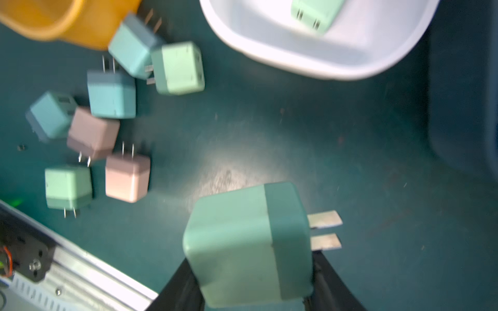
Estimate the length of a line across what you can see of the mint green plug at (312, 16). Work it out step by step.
Physical size: about 3.9 cm
Opposite edges: (292, 16), (335, 16)
Size in pixels = 335 - 292 = 43 px
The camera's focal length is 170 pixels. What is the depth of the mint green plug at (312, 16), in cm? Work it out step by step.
Depth = focal length * physical size / size in pixels = 170 * 3.9 / 43 = 15.4 cm
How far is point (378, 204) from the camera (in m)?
0.195
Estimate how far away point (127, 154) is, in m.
0.217
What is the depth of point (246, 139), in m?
0.204
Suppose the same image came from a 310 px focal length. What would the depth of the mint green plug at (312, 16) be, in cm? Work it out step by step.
Depth = focal length * physical size / size in pixels = 310 * 3.9 / 43 = 28.1 cm
